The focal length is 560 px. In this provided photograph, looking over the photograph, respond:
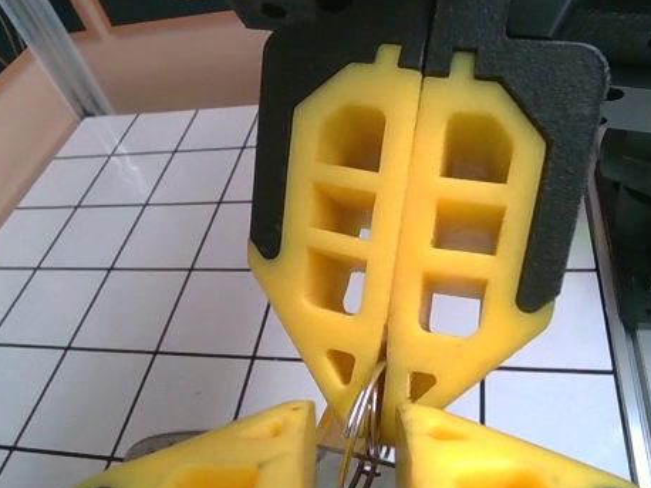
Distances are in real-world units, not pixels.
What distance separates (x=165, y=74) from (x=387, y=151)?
850 millimetres

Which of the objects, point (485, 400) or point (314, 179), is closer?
point (314, 179)

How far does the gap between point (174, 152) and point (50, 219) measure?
175mm

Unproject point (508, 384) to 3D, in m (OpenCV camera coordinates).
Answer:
(0.143, 0.110, 0.438)

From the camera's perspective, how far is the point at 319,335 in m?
0.097

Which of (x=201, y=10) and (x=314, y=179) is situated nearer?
(x=314, y=179)

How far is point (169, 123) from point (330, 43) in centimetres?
76.5

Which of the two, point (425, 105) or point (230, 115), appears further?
point (230, 115)

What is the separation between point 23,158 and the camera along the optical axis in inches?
32.38

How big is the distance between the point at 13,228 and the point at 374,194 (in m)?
0.752

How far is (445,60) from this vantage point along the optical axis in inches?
3.28

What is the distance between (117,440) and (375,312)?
463 mm

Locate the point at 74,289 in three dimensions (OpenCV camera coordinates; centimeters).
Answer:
(-27.3, 4.9, 62.3)

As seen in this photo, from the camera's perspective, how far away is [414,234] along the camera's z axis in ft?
0.294

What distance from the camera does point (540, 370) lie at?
1.444ft

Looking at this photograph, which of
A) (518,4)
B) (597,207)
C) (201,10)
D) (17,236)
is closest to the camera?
(518,4)

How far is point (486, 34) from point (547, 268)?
3.6 cm

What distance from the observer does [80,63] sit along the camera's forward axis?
87.2cm

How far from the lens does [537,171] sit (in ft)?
0.272

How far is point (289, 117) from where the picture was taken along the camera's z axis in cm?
9.2

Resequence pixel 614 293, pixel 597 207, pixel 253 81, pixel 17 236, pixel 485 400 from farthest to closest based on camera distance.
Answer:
pixel 253 81 → pixel 17 236 → pixel 597 207 → pixel 614 293 → pixel 485 400

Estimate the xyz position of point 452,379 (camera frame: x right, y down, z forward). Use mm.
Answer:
(21, 22, 92)

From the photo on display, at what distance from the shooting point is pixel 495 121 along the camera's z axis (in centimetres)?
8.4
